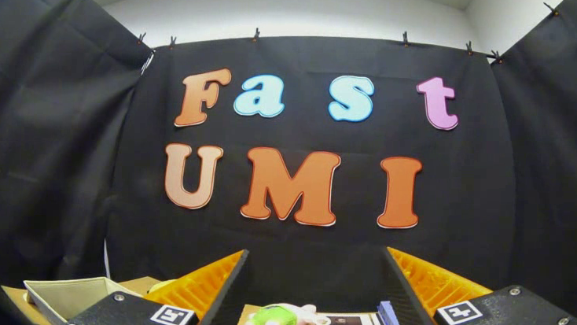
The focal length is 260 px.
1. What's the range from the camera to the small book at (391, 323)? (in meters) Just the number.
0.49
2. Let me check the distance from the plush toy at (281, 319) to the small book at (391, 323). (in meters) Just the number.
0.27
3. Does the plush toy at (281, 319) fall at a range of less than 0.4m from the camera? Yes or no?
No
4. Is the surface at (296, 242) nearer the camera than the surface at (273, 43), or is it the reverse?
surface at (296, 242)
